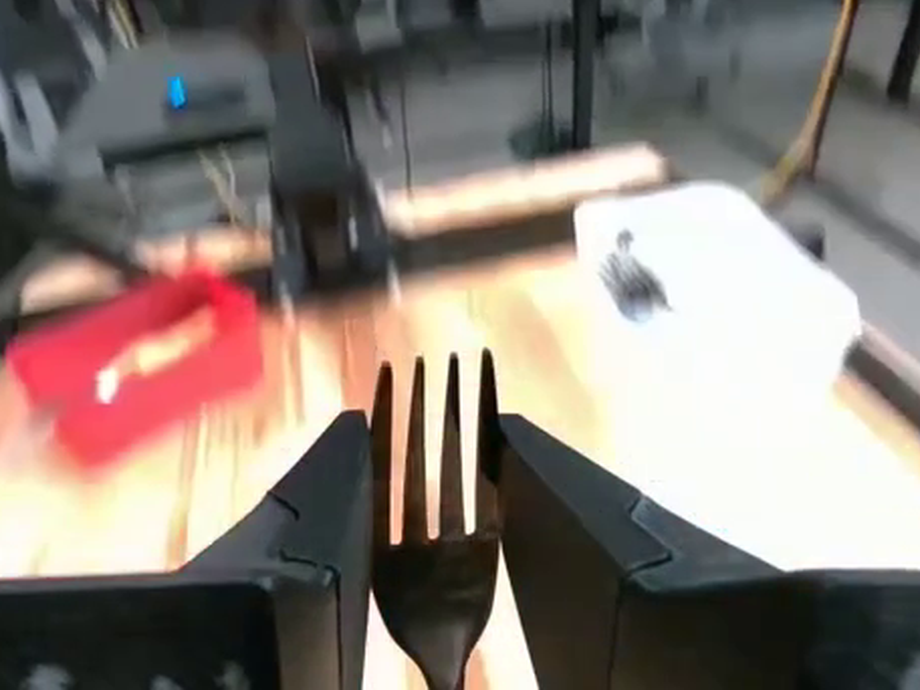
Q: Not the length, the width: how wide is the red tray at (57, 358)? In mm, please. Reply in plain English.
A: Probably around 177 millimeters.
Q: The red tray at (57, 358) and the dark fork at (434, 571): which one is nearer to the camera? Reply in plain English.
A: Should be the dark fork.
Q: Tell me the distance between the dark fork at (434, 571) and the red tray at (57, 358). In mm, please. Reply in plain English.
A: I'd say 538 millimeters.
